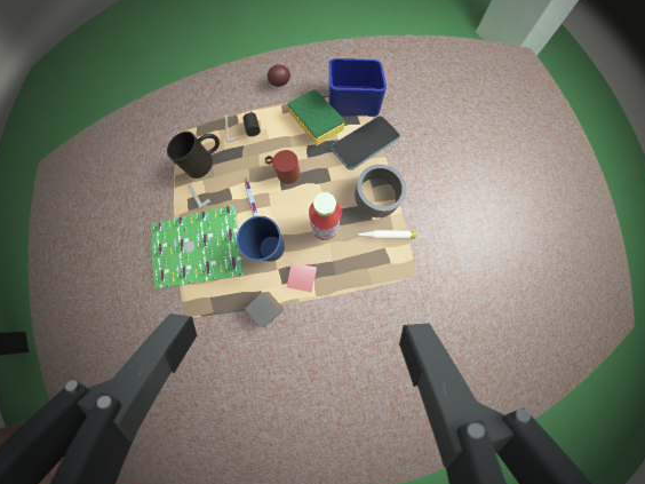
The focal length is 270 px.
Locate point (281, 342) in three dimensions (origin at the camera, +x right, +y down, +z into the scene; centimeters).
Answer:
(-7.6, 18.8, 47.1)

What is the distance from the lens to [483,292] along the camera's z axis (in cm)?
48.1

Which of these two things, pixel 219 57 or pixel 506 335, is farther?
pixel 219 57

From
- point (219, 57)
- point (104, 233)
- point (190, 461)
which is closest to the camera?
point (190, 461)

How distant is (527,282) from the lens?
1.579ft

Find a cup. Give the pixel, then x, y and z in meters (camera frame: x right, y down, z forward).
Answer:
(260, 239), at (-0.116, -0.004, 0.487)

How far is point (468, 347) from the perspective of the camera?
46.2 cm

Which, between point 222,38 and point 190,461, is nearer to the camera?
point 190,461

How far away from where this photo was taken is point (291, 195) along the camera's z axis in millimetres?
520

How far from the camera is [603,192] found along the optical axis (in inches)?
20.46

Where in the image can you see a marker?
(390, 235)

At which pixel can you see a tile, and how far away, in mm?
(301, 277), 486 mm

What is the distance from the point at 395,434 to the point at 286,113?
0.731 metres

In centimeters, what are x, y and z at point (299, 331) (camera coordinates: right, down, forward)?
(-4.3, 16.5, 47.5)

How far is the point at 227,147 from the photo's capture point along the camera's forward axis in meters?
0.543

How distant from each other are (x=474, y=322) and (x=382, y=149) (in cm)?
40.9

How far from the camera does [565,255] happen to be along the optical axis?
489mm

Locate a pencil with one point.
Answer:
[251, 198]

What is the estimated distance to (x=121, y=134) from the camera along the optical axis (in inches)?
22.22

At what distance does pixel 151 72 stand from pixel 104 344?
7.244ft

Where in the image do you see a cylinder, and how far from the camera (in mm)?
(286, 166), 470 mm

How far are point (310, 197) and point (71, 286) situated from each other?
2.270ft

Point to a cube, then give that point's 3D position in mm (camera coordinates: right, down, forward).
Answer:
(264, 309), at (-98, 115, 438)
